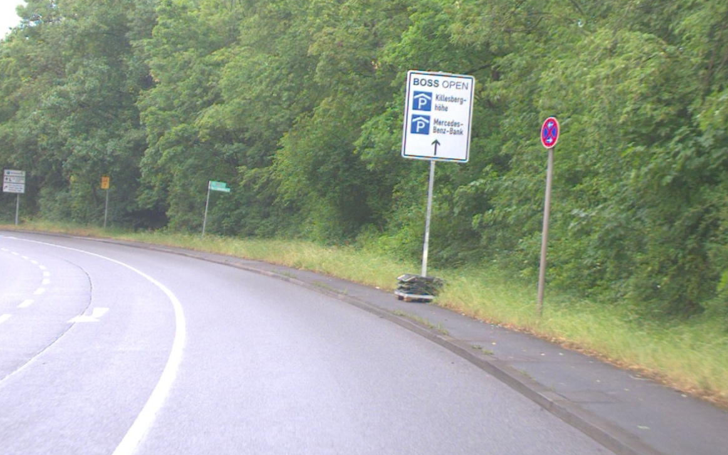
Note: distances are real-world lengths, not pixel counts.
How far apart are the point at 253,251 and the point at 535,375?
57243mm

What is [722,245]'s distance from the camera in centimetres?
3136

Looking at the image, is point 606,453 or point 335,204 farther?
point 335,204

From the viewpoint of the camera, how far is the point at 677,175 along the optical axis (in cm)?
3068

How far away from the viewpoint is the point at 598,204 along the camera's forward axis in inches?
1474

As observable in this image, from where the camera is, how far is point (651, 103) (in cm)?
2716

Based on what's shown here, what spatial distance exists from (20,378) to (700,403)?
674cm

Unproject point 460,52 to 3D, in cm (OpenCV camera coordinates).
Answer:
(224, -402, 4962)

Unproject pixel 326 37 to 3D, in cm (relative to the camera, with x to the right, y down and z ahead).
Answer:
(-111, -563, 6419)

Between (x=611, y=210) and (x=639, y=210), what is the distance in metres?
1.32

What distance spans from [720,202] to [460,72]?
1989 centimetres

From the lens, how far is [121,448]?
1448 cm

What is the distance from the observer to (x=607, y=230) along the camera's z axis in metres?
31.5

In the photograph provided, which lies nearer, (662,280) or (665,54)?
(665,54)

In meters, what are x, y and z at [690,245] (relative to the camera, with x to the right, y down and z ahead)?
(4.69, 0.26, 30.86)

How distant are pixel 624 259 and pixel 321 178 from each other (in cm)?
3863

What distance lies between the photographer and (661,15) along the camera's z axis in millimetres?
32215

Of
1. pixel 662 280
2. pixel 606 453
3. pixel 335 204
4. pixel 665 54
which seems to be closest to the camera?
pixel 606 453

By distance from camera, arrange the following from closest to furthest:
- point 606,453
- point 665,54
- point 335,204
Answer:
point 606,453
point 665,54
point 335,204

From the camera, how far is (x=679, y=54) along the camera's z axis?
27721 mm

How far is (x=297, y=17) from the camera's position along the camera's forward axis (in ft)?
224

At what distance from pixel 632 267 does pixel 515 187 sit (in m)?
11.9
